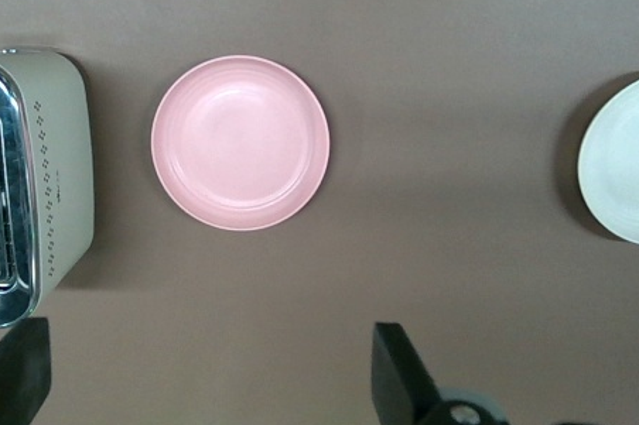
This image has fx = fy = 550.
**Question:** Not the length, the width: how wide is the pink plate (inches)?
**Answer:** Approximately 7.9 in.

